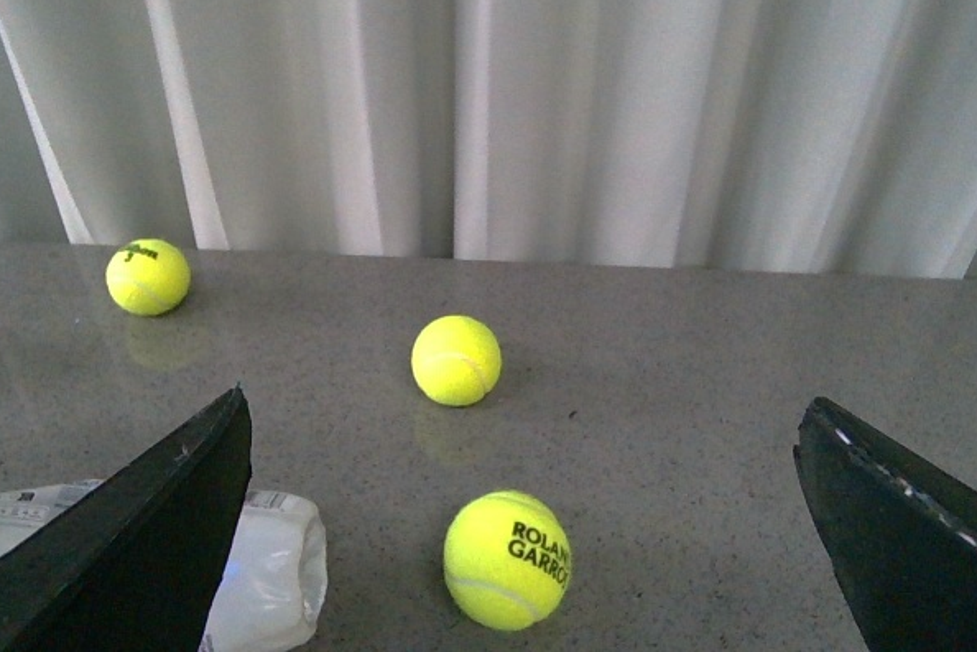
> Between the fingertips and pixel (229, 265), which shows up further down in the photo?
The fingertips are further down in the photo.
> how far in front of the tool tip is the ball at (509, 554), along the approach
Around 13.5 cm to go.
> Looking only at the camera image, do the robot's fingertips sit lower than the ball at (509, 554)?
No.
